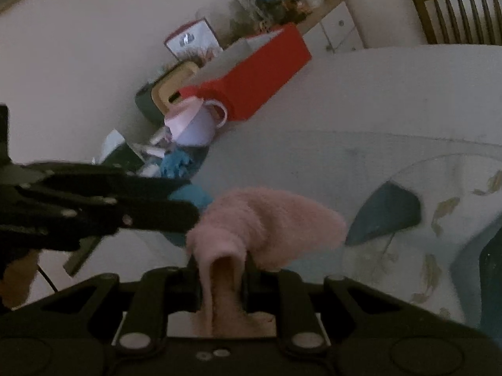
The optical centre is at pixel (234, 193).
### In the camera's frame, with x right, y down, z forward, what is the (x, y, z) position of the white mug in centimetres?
(-6.6, -12.6, 56.1)

